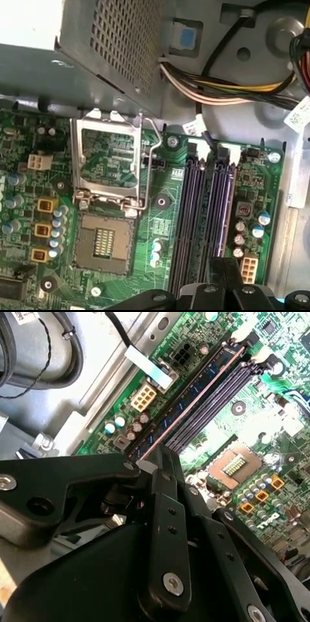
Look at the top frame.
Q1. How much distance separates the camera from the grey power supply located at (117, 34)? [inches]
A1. I'd say 4.7 inches.

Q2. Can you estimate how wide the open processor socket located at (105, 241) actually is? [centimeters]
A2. Something like 4.0 centimeters.

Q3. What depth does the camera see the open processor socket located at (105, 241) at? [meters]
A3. The open processor socket located at (105, 241) sits about 0.224 meters away.

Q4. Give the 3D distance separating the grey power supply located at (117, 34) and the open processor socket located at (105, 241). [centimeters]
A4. About 15.2 centimeters.

